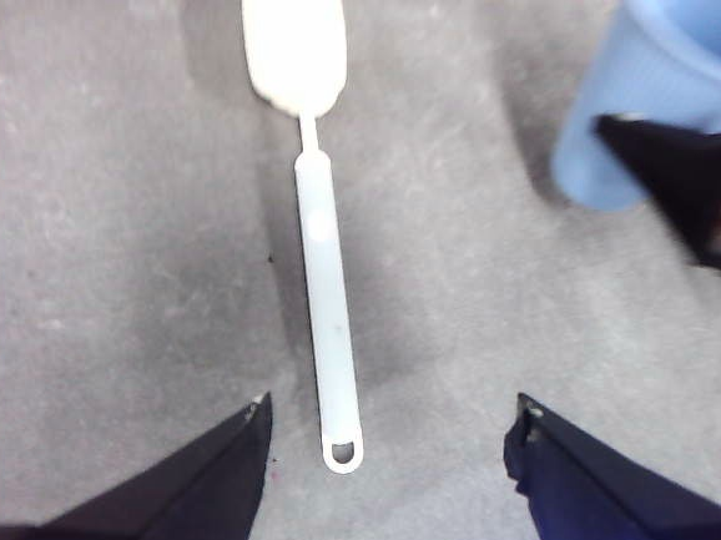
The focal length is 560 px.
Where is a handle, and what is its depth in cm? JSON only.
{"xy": [341, 429], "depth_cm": 27.4}
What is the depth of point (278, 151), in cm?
32.5
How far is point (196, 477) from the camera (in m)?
0.086
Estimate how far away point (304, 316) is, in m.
0.295
